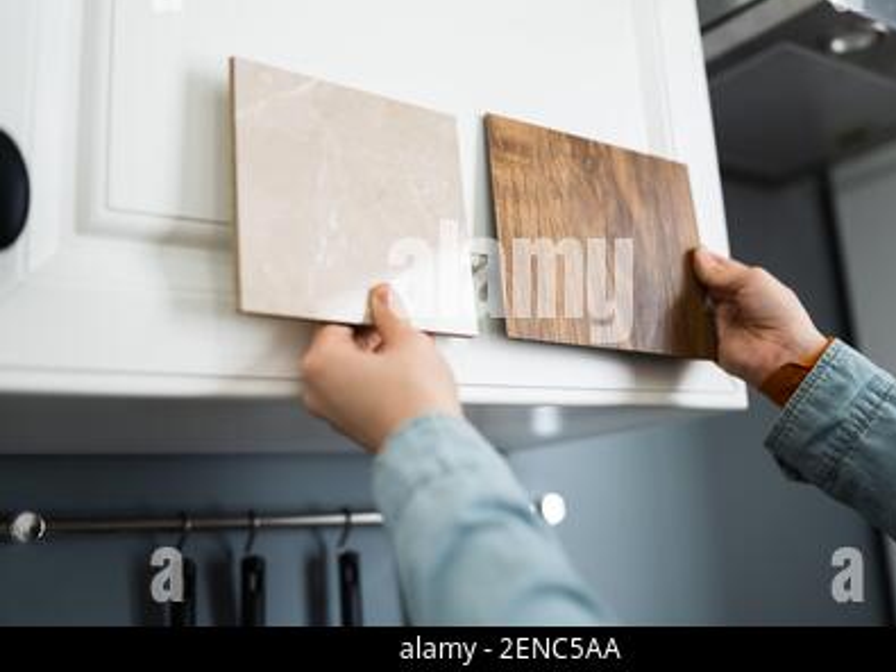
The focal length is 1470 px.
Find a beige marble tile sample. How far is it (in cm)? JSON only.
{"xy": [345, 203], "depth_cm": 81.0}
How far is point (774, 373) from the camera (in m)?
0.961
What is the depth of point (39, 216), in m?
0.739
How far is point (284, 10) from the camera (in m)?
0.840
